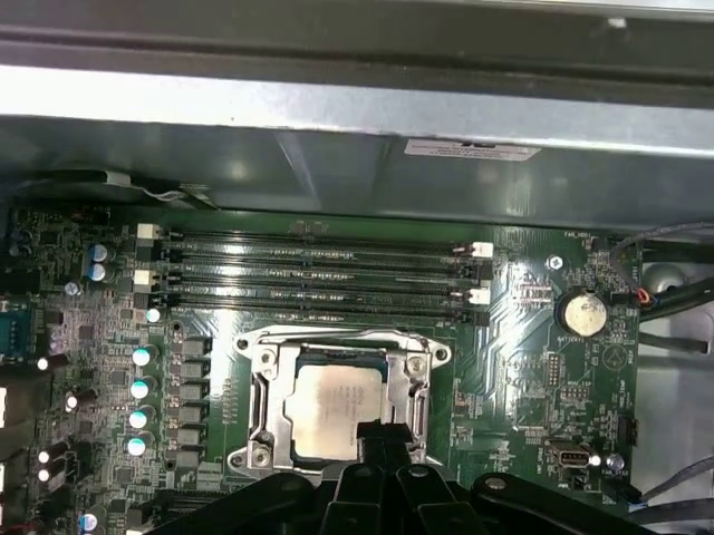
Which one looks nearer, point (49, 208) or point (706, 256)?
point (49, 208)

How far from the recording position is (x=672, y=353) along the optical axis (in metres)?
0.231

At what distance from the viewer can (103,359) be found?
0.695ft

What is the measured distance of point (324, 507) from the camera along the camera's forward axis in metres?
0.107

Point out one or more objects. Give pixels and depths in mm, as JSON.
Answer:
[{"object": "coin battery", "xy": [581, 314], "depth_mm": 209}, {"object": "metal-framed socket", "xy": [258, 385], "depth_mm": 208}, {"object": "cpu", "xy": [328, 407], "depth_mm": 205}]

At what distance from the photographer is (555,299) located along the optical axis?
21.5cm

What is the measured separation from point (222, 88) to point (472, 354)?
0.597 ft

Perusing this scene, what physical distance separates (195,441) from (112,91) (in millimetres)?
182

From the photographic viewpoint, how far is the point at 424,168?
12.6cm

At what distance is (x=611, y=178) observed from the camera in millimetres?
126

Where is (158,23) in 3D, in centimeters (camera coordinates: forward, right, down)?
(6.1, -2.8, -3.5)

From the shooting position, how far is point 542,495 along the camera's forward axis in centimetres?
10.5

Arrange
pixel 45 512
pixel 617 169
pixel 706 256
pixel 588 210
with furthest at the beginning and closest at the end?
pixel 706 256 → pixel 45 512 → pixel 588 210 → pixel 617 169

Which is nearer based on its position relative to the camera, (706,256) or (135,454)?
(135,454)

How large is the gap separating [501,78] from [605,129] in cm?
1.7

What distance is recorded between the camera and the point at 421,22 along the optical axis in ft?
0.203

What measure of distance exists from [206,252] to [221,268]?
10 millimetres

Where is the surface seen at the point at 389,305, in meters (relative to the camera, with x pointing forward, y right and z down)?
(0.212, 0.016, 0.016)
